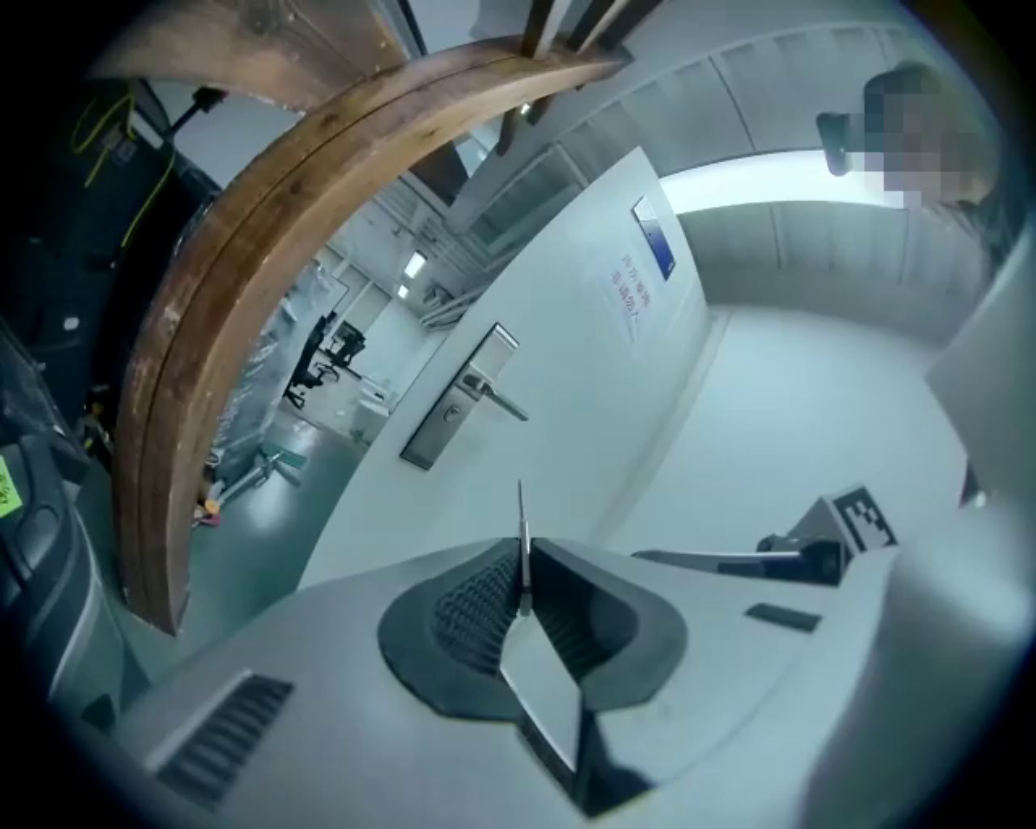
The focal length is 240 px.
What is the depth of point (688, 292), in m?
0.827
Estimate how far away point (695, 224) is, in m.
1.035
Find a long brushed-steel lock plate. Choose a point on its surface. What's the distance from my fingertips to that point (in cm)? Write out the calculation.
Where the fingertips would meet: at (536, 527), depth ~ 11.0 cm
Long brushed-steel lock plate: at (455, 403), depth ~ 48.6 cm
Forward = object depth - fingertip depth = 48.6 - 11.0 = 37.6 cm
Right of the fingertips ~ -13.9 cm
Down from the fingertips ~ -7.7 cm
Total distance = sqrt(forward**2 + right**2 + down**2) = sqrt(37.6**2 + (-13.9)**2 + (-7.7)**2) = 40.8 cm
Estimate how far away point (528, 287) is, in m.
0.499
